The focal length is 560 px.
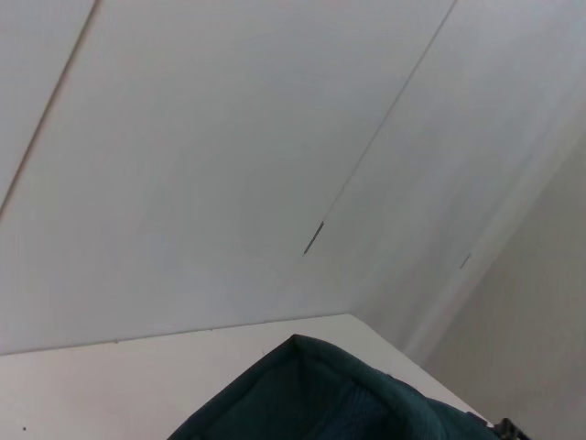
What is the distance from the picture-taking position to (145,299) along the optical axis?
0.474 meters

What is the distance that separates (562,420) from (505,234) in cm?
52.1

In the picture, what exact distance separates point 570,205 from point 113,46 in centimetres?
149.6

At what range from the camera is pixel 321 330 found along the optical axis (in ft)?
2.501

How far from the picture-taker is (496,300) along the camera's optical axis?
1.604 m

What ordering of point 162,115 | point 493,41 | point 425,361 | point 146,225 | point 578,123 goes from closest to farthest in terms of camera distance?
point 162,115
point 146,225
point 493,41
point 578,123
point 425,361

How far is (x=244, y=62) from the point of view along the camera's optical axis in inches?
15.90

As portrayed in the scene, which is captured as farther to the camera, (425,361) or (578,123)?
(425,361)

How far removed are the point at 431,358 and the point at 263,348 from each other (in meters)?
1.190

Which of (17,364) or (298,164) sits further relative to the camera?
(298,164)

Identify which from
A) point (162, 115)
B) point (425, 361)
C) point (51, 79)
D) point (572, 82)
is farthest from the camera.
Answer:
point (425, 361)

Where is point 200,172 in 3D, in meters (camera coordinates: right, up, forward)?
(-0.067, 0.039, 0.435)

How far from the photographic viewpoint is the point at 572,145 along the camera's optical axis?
1.505 metres

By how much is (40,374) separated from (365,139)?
15.15 inches

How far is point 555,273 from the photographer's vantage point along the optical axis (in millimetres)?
1539

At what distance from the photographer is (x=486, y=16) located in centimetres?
65.3

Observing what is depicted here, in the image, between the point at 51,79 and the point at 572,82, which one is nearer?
the point at 51,79

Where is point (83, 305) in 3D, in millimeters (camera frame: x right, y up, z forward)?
(-153, -62, 422)

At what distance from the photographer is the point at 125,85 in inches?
13.40

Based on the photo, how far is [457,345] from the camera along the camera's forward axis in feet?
5.399

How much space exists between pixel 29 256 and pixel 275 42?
22.6cm

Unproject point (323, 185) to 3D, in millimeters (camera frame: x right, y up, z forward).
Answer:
(39, 39, 590)

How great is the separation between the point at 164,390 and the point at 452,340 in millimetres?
1354
